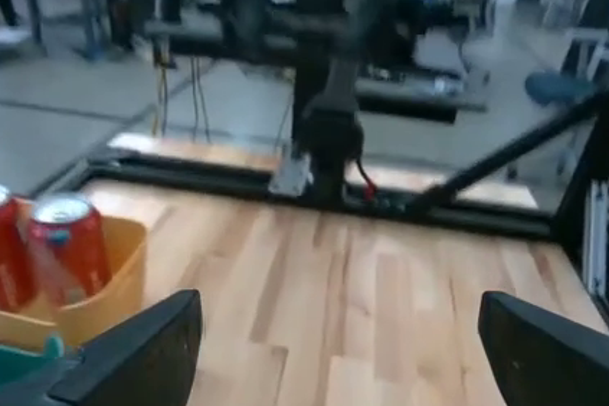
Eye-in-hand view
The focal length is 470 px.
the orange rectangular plastic bin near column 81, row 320 L/R of the gripper	left
TCP vertical move in camera frame for the orange rectangular plastic bin	down
approach-axis distance from fingertips to the orange rectangular plastic bin	259mm
